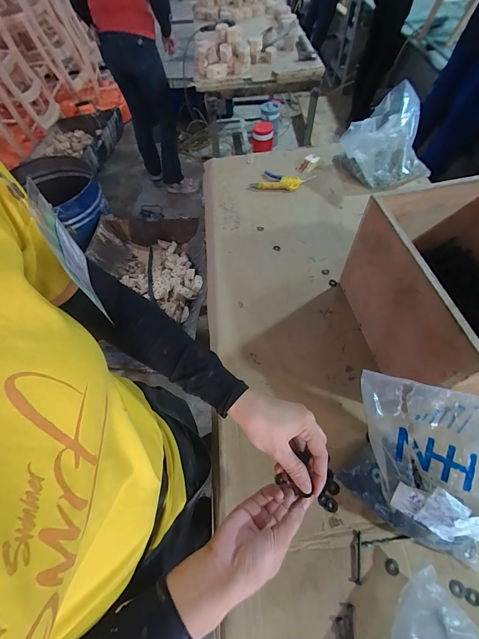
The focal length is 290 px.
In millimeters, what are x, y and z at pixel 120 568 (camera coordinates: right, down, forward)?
(-108, 225, 259)

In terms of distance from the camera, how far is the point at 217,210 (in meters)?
0.846

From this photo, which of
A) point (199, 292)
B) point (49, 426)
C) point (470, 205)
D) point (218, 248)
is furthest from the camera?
point (199, 292)

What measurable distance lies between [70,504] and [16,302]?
12.8 cm

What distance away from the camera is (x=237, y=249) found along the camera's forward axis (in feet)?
2.475

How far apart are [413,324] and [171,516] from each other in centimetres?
43.3

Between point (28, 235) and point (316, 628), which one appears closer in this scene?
point (28, 235)

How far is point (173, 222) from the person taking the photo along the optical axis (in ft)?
5.680

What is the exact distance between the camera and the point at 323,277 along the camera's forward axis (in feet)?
2.289

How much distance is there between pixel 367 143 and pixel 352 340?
1.780 ft

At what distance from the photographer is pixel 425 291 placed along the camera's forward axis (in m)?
0.409

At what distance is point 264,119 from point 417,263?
2.421 metres

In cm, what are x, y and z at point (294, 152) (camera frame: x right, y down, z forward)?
(18.7, -56.4, 97.0)

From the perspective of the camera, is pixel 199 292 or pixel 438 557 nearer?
pixel 438 557

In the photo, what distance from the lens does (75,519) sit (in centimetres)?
18.2

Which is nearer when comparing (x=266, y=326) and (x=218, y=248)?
(x=266, y=326)

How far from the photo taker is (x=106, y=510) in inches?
9.03

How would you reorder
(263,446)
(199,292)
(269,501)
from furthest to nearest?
(199,292)
(269,501)
(263,446)

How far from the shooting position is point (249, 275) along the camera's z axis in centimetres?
71.3

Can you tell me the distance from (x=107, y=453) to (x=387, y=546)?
452mm

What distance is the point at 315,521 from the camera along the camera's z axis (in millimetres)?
451

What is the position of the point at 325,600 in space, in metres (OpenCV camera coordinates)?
(0.121, 0.395, 0.402)

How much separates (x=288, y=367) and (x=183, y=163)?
252.0cm
